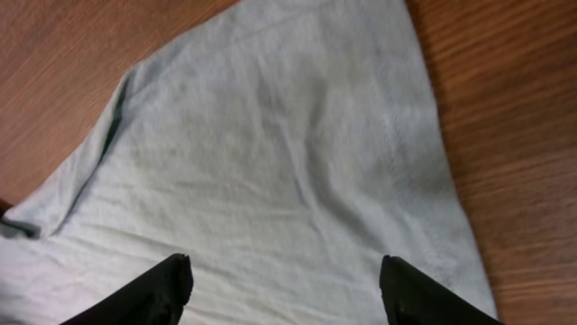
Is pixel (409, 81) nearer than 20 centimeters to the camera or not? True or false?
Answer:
true
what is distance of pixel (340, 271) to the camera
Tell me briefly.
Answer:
Around 15.0 centimeters.
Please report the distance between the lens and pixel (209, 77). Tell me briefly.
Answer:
Somewhere near 15.5 centimeters.
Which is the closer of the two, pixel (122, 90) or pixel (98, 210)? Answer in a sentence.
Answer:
Pixel (122, 90) sits closer.
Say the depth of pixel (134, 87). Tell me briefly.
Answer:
About 17.6 centimeters from the camera.
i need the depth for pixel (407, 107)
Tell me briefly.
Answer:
Estimated at 12.3 centimeters.
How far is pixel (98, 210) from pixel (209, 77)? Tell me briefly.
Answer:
Roughly 13.9 centimeters.
